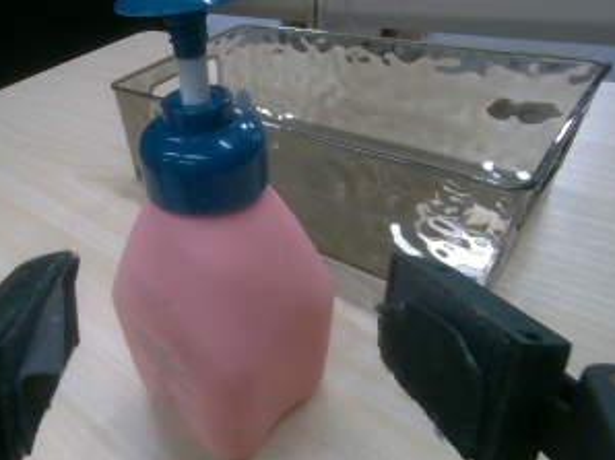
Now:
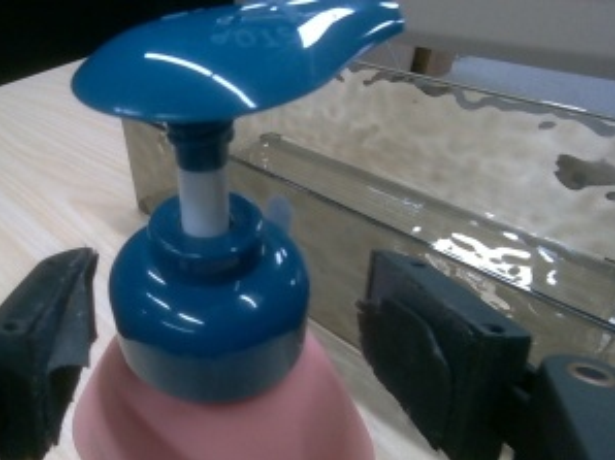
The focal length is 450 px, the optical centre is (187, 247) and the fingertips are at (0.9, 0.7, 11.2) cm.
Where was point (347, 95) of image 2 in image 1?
[309, 63]
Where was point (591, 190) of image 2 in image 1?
[514, 119]
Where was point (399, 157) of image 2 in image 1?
[355, 111]
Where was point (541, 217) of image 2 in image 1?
[480, 147]
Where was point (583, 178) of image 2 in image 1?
[508, 110]
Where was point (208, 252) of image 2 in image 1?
[203, 108]
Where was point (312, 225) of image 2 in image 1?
[284, 159]
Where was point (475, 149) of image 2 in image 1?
[415, 95]
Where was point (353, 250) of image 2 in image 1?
[317, 169]
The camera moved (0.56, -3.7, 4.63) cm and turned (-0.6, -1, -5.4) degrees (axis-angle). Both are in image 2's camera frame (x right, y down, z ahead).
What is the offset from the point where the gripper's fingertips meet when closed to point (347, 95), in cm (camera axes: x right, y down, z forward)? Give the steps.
In image 1: (309, 63)
Lens distortion: small
Without the rotation = (309, 63) rotated by (0.6, 1, 5.4) degrees = (335, 69)
Disparity in y = 69 − 95 = -26 px
Pixels from centre = 69 − 247 = -178 px
Depth = (focal length × move down − pixels from centre × move ahead) ÷ disparity = (450 × (-3.7) − (-178) × 4.63) ÷ (-26) = (-1665 − (-824.14)) ÷ (-26) = -840.86 ÷ (-26) = 32.3 cm
Right of the camera ≈ 11.6 cm
Down from the camera ≈ -10.9 cm
From the fingertips = (right, down, depth) − fingertips = (11.6, -10.9, 32.3) − (0.9, 0.7, 11.2) = (10.7, -11.6, 21.1) cm
If I closed now, would that point be between the fingertips? no
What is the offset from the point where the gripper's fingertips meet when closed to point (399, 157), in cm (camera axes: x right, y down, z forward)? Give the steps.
In image 1: (355, 111)
Lens distortion: small
Without the rotation = (355, 111) rotated by (0.6, 1, 5.4) degrees = (377, 122)
Disparity in y = 122 − 157 = -35 px
Pixels from centre = 122 − 247 = -125 px
Depth = (focal length × move down − pixels from centre × move ahead) ÷ disparity = (450 × (-3.7) − (-125) × 4.63) ÷ (-35) = (-1665 − (-578.75)) ÷ (-35) = -1086.25 ÷ (-35) = 31.0 cm
Right of the camera = (x − centre x) × depth ÷ focal length = (399 − 187) × 31.0 ÷ 450 = 14.6 cm
Down from the camera = (y − centre y) × depth ÷ focal length = (157 − 247) × 31.0 ÷ 450 = -6.2 cm
From the fingertips = (right, down, depth) − fingertips = (14.6, -6.2, 31.0) − (0.9, 0.7, 11.2) = (13.7, -6.9, 19.8) cm
If I closed now, would that point be between the fingertips? no
